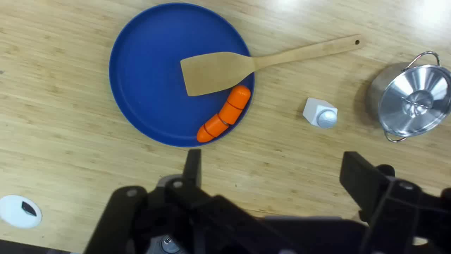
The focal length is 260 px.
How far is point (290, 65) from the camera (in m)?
0.448
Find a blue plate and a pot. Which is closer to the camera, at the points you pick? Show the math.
Blue plate: pixel (151, 81), depth ≈ 45.7 cm
Pot: pixel (408, 100), depth ≈ 41.2 cm
Depths: 41.2 < 45.7
Answer: pot
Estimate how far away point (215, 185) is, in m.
0.555
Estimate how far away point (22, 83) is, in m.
0.461
